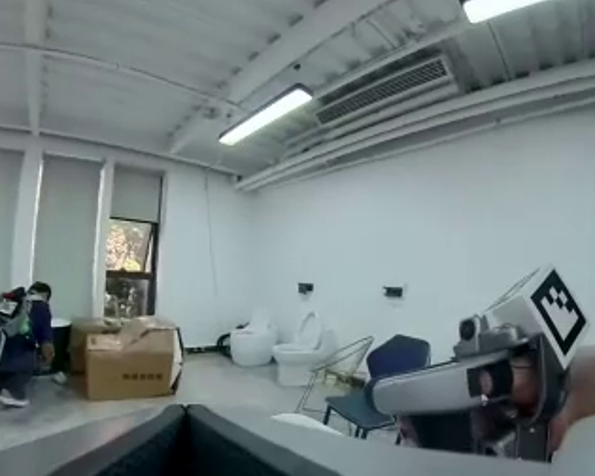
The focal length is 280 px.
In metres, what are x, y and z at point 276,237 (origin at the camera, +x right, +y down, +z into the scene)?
(-0.282, -0.015, 4.062)

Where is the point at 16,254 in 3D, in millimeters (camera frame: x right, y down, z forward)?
(-2865, 103, 1982)

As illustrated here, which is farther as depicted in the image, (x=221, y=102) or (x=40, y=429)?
(x=221, y=102)

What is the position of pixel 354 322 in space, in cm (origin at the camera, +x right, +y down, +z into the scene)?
(63.7, 88.5, 314.0)

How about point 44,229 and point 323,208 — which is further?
point 323,208

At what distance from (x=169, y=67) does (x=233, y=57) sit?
532mm

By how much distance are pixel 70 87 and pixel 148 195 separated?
166.4cm

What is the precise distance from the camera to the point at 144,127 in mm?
2846

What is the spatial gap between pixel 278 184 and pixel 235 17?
8.342ft

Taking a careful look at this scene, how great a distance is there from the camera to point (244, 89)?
2257 mm

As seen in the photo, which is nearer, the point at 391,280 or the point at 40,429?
the point at 40,429

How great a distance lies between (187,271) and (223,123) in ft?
6.253

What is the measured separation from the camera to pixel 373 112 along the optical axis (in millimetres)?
2635

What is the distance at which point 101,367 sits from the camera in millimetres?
1660

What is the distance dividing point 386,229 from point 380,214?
0.172 meters

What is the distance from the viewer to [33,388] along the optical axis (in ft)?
4.713

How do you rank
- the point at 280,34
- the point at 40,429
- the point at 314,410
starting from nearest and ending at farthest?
the point at 40,429 → the point at 280,34 → the point at 314,410

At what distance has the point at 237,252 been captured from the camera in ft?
13.392

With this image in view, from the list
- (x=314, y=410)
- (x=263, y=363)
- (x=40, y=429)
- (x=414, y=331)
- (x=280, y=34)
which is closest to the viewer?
(x=40, y=429)

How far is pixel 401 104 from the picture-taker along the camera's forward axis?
8.005 ft

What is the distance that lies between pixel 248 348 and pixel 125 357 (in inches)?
65.91

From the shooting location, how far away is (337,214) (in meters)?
3.485

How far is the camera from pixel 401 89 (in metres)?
2.293
